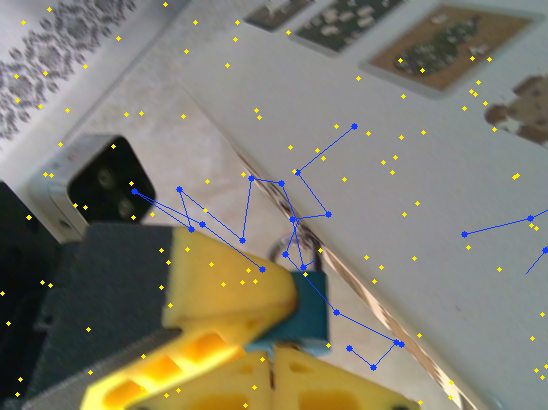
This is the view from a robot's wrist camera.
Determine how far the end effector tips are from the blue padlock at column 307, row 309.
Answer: 2.0 centimetres.
